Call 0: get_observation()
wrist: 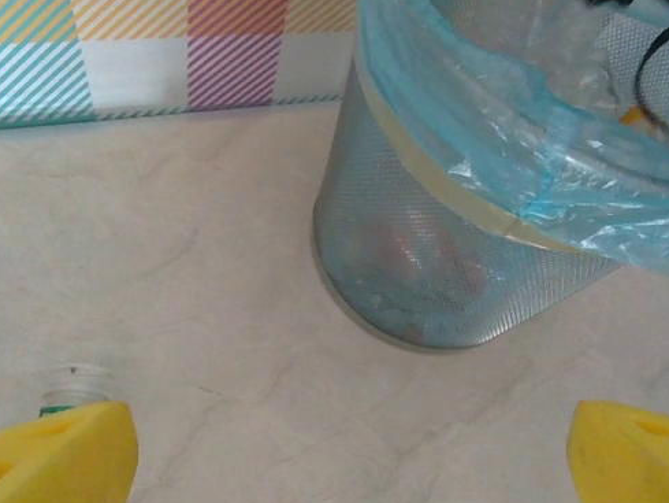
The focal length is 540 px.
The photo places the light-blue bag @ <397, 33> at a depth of 22.5 cm.
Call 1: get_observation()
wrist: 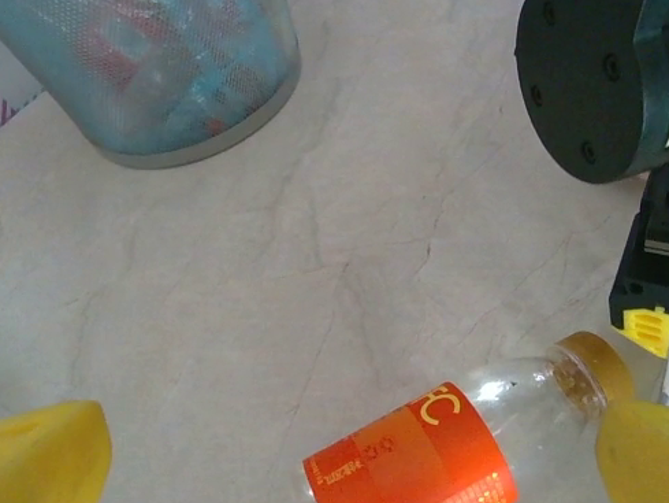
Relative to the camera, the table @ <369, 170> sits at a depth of 39.8 cm.
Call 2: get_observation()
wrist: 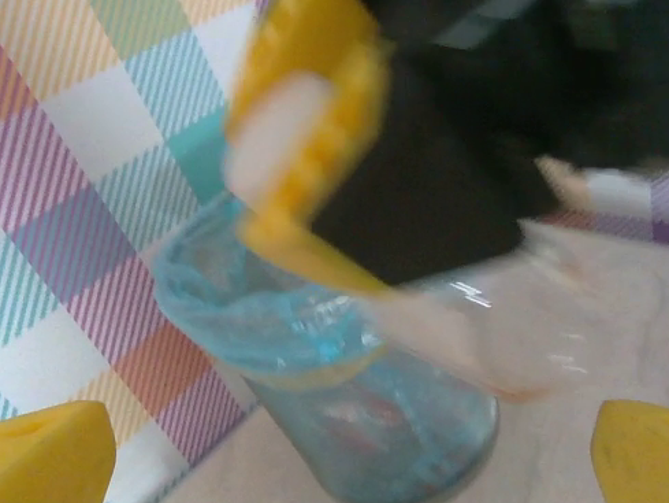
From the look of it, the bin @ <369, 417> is 42.8 cm from the camera.
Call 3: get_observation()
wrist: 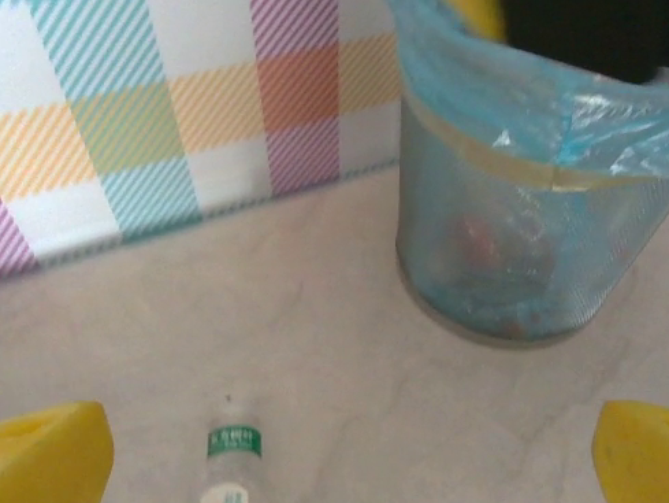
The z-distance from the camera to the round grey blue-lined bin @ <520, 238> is 38.4 cm.
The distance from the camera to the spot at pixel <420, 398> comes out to 46.4 cm.
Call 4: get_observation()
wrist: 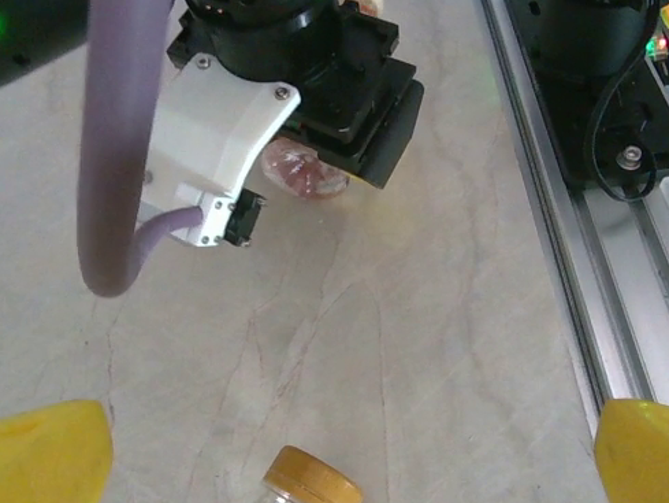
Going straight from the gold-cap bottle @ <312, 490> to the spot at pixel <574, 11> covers 27.8 cm.
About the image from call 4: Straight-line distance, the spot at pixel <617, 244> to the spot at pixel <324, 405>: 17.6 cm.
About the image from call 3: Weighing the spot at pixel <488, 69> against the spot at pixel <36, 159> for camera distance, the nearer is the spot at pixel <488, 69>.
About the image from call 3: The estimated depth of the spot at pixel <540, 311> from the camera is 45.3 cm.
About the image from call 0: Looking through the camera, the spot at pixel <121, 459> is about 9.1 cm away.
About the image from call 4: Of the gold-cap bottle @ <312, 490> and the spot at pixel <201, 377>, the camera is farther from the spot at pixel <201, 377>.
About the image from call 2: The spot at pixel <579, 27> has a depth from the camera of 8.4 cm.
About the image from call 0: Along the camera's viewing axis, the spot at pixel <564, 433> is 45.6 cm out.
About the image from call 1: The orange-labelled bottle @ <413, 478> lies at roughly 21.2 cm from the camera.
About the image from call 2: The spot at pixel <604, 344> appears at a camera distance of 58.2 cm.
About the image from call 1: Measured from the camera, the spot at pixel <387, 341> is 31.6 cm away.
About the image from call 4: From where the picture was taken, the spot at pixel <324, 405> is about 26.8 cm away.
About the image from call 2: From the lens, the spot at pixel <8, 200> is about 48.9 cm away.
